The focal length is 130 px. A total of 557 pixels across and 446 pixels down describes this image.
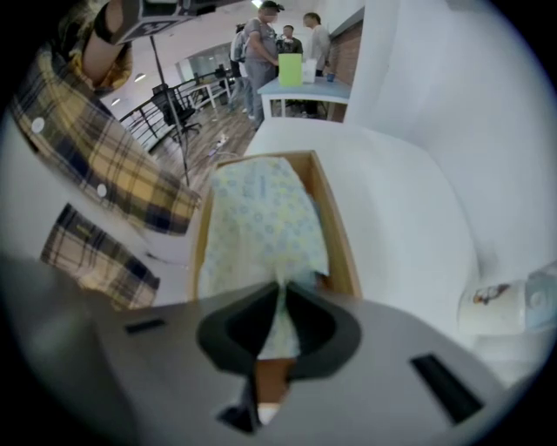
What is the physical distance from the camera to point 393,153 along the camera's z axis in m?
0.270

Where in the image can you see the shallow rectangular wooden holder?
(338, 229)

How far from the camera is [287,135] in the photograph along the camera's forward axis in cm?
30.1

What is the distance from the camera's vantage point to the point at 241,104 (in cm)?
294.5

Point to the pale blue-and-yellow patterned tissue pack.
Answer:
(260, 214)

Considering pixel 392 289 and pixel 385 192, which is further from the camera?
pixel 385 192

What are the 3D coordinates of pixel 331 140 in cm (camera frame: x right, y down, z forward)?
(12.4, -19.5, 28.6)

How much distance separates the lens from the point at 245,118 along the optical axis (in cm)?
235.1

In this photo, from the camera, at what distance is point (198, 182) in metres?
1.516

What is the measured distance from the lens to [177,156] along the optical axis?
1.932 m

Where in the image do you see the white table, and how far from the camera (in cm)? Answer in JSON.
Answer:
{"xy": [399, 192], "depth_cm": 21.1}

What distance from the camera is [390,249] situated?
16.1 cm

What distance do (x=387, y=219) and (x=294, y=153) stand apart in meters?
0.185

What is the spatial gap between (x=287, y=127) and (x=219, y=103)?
5135mm

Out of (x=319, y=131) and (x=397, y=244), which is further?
(x=319, y=131)

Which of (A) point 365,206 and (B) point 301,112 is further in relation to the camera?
(B) point 301,112

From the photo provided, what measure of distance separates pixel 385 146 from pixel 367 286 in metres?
0.374

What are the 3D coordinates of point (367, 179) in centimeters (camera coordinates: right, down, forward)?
(17.0, -7.7, 22.6)

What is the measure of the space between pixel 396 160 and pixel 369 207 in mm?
206

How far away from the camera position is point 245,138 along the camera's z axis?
1.923 m
